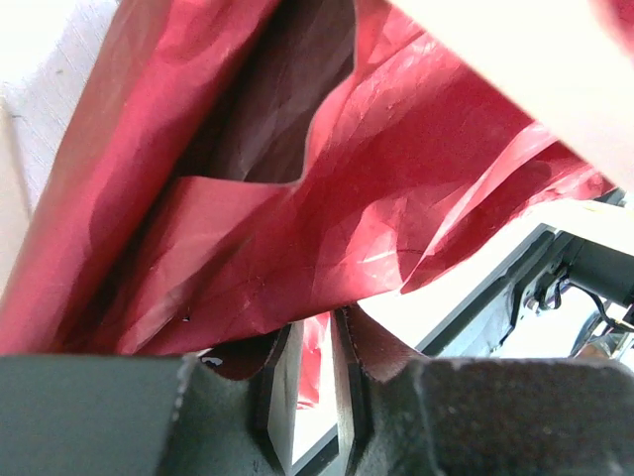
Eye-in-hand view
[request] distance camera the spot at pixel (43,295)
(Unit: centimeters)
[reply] about 8.2 cm
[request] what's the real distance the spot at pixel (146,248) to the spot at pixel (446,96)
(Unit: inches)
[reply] about 3.2 in
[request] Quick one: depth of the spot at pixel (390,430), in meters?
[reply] about 0.043 m
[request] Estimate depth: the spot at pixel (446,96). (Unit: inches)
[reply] about 3.9 in
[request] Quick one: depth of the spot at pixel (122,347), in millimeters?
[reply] about 88 mm
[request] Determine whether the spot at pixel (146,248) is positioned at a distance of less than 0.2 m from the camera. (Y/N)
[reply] Y
